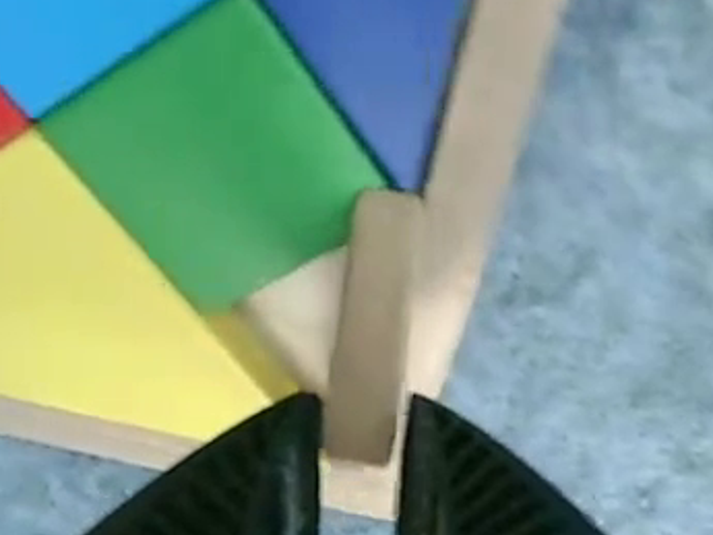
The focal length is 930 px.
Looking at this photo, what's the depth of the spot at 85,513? 178 mm
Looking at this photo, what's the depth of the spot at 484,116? 116 mm
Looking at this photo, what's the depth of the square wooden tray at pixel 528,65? 112 mm
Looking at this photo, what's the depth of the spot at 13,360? 148 mm
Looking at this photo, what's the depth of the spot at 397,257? 121 mm
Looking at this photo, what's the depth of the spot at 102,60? 117 mm
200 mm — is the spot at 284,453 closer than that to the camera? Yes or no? yes
